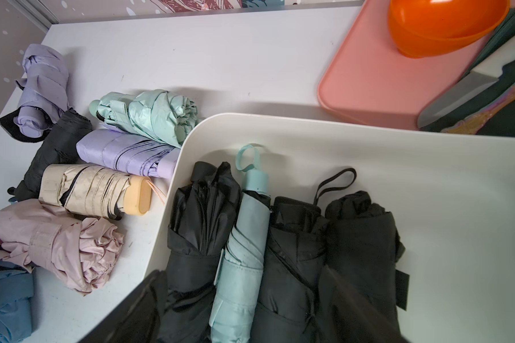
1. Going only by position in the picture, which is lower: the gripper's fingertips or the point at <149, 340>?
the point at <149, 340>
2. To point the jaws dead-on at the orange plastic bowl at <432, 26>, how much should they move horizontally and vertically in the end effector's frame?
right: 24.8 centimeters; up: 13.2 centimeters
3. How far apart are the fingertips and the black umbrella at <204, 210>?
10.6 centimeters
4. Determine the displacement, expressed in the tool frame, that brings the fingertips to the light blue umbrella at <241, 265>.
left: 0.1 centimeters; down: 6.3 centimeters; forward: 5.8 centimeters
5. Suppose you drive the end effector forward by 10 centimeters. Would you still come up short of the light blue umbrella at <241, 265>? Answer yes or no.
no
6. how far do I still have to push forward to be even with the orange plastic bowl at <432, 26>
24.3 centimeters
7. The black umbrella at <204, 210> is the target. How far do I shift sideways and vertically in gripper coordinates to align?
left: 3.8 centimeters; down: 3.3 centimeters
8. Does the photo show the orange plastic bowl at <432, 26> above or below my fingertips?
above
